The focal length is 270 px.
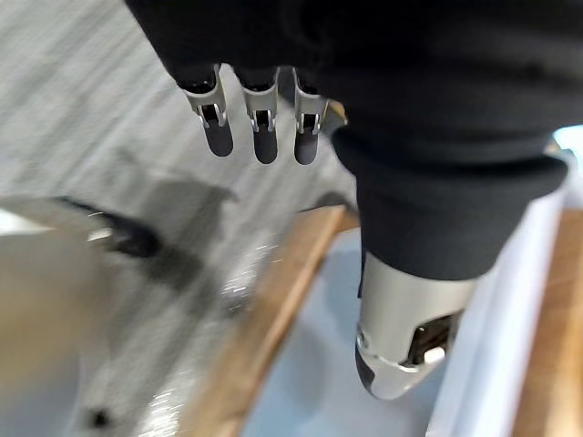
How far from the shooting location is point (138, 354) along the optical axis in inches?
18.65

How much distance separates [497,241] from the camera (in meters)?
0.074

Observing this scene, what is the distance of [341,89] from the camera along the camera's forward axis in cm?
6.5

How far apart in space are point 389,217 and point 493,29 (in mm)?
44

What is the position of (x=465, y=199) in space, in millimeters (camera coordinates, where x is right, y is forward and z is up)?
(37, 62, 6)

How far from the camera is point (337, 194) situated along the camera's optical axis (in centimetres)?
65.5

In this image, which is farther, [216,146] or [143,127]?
[143,127]

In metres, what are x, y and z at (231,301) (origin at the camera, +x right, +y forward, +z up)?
(-0.134, 0.545, -0.148)

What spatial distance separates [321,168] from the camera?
0.646 m

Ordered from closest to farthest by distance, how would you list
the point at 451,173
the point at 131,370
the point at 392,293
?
the point at 451,173 < the point at 392,293 < the point at 131,370

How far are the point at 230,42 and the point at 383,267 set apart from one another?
76 millimetres

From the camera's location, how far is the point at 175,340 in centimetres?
49.9

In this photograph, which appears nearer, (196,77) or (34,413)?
(196,77)

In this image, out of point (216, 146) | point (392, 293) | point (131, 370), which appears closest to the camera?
point (392, 293)

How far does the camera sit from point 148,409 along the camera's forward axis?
472mm

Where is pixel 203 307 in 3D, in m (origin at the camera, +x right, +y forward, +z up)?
(-0.182, 0.524, -0.153)

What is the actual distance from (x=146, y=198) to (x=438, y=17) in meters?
0.555

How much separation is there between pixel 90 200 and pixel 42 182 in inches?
3.11

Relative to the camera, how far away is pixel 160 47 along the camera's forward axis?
86 mm

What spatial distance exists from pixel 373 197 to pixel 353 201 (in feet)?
1.991

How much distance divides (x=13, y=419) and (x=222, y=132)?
22.9 cm

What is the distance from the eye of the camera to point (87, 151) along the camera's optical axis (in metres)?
0.493

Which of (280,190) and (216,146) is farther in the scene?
(280,190)
